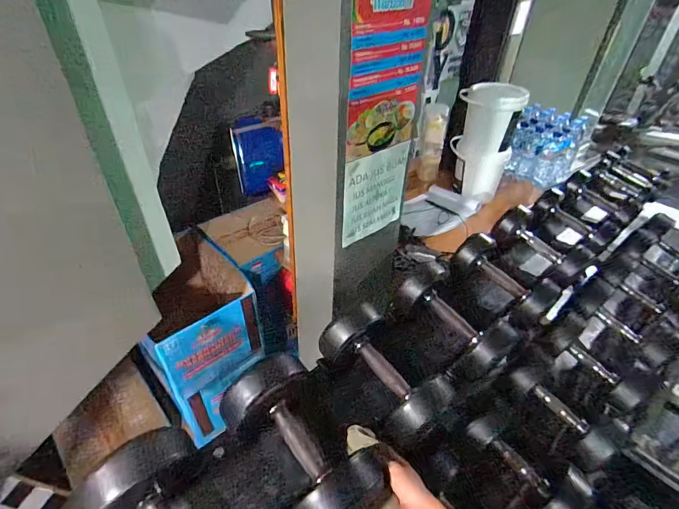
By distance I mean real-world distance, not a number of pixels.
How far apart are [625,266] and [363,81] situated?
1.450 metres

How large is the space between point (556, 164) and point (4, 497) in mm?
2341

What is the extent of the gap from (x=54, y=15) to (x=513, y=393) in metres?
1.196

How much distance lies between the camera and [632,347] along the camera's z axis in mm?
1276

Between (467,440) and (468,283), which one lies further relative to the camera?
(468,283)

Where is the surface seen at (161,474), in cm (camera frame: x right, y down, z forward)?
(-26.0, 32.1, 54.3)

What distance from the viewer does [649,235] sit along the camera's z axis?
1.587m

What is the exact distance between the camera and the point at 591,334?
1.389m

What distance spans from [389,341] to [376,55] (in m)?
0.603

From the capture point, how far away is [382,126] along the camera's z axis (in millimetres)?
806

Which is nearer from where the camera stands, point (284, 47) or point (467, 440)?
point (284, 47)

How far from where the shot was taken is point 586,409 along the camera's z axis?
110.2 cm

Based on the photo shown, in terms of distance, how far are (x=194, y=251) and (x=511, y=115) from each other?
124.2 centimetres

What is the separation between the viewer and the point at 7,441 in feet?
2.581

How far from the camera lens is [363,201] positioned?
35.14 inches

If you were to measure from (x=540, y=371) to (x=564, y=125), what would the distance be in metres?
1.223

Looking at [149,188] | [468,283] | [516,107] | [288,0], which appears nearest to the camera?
[288,0]

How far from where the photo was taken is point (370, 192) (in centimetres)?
89.4

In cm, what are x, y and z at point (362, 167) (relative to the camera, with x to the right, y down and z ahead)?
(5.0, -19.4, 82.5)

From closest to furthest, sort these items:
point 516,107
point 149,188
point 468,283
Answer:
point 149,188 → point 468,283 → point 516,107

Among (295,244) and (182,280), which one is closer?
(295,244)

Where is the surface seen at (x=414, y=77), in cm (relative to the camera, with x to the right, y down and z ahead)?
(15.9, -37.7, 79.2)

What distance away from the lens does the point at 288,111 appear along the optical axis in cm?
82.4
